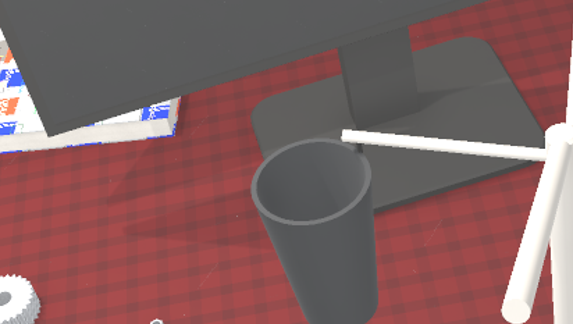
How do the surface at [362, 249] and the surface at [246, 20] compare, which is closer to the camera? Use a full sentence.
When the surface at [362, 249] and the surface at [246, 20] are compared by distance to the camera, the closer is the surface at [362, 249].
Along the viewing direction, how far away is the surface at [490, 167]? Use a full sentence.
Looking through the camera, the surface at [490, 167] is about 1001 mm away.
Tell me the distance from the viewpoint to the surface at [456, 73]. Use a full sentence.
The camera's distance to the surface at [456, 73] comes out to 1089 mm.
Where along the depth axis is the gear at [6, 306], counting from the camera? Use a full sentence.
From the viewpoint of this photo, the gear at [6, 306] is 976 mm away.
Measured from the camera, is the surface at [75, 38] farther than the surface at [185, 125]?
no
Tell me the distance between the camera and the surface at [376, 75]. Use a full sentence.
The surface at [376, 75] is at a depth of 1025 mm.
